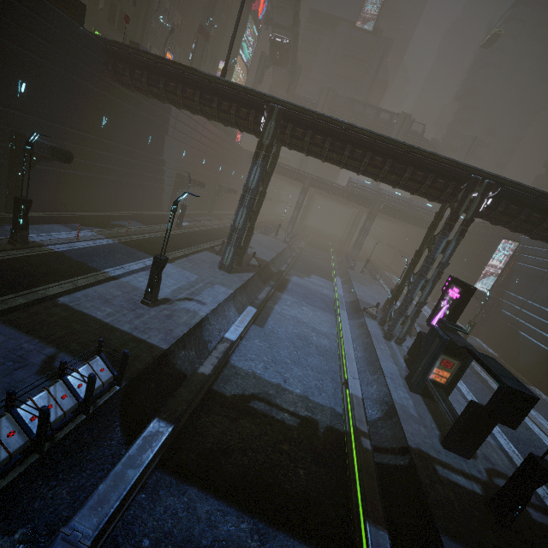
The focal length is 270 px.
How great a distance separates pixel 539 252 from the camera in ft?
89.4

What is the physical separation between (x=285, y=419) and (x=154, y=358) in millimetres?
5631

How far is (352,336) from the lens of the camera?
818 inches

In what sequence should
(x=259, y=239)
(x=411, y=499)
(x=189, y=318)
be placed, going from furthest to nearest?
(x=259, y=239) → (x=189, y=318) → (x=411, y=499)

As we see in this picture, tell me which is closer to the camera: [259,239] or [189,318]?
[189,318]

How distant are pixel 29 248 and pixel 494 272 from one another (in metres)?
43.1

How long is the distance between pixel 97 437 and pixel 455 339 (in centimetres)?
1486

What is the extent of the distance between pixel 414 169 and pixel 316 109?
52099 millimetres

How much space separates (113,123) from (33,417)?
23.3 meters

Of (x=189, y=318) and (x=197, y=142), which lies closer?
(x=189, y=318)

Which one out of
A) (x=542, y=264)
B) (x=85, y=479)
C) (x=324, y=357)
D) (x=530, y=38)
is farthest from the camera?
(x=530, y=38)

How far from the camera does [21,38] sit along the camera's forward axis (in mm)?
14461

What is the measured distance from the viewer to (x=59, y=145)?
1845cm

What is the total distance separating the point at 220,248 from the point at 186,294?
1000 cm

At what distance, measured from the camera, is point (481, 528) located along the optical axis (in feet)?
27.0

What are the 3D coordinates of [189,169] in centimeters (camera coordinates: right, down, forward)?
(-1080, -1343, 3509)

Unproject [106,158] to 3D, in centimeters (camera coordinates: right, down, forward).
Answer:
(-1373, -944, 2247)

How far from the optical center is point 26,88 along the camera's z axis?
15.6m

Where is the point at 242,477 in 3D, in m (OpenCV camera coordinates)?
(-0.94, 6.11, 8.23)

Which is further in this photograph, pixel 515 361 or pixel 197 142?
pixel 197 142

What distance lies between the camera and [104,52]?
18.8 m

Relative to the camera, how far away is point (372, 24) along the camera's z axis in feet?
219

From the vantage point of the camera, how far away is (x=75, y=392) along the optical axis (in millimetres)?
7070
